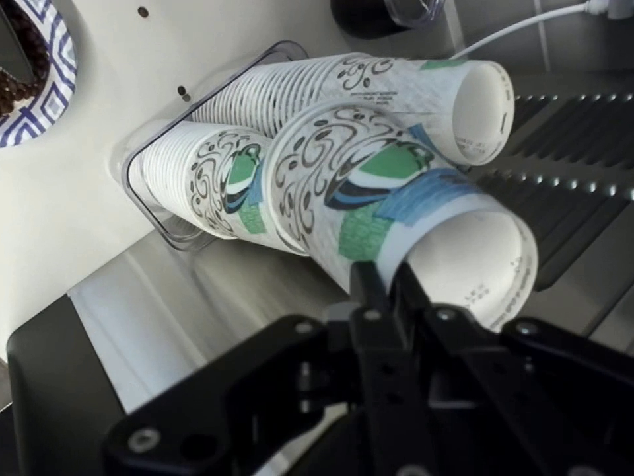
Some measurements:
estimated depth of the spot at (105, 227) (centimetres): 49.6
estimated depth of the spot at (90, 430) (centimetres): 30.7
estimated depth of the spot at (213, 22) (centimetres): 51.5
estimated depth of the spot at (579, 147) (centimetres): 34.3
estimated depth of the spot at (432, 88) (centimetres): 28.3
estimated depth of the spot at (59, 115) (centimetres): 41.7
